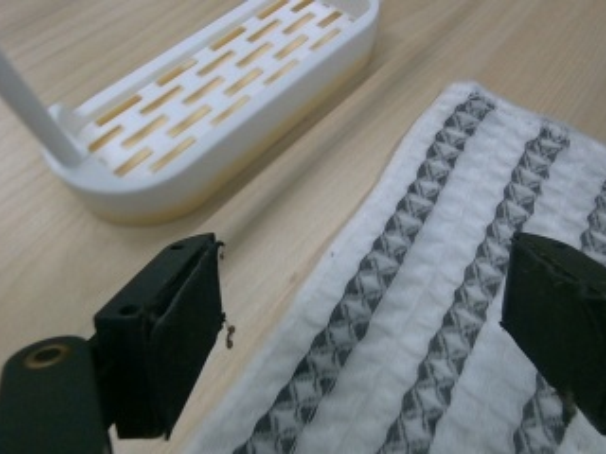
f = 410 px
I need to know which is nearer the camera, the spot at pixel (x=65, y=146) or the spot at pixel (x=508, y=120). the spot at pixel (x=65, y=146)
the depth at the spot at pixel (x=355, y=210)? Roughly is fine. 0.17 m
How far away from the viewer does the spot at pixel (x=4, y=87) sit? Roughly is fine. 0.12 m
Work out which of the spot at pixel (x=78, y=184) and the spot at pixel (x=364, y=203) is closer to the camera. the spot at pixel (x=78, y=184)
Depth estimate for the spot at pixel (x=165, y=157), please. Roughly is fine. 0.17 m
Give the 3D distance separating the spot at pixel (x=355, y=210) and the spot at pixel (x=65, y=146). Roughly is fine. 0.11 m
